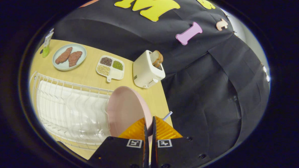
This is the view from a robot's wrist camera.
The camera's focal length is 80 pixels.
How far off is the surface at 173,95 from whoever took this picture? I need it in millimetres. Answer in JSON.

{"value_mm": 923}

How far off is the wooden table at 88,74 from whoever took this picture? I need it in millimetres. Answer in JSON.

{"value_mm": 314}

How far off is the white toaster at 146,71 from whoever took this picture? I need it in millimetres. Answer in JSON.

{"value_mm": 406}

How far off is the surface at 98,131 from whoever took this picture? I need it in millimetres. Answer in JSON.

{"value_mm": 206}

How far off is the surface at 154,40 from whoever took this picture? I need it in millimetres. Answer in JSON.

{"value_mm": 520}

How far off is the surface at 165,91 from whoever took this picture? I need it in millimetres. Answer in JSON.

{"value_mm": 1005}

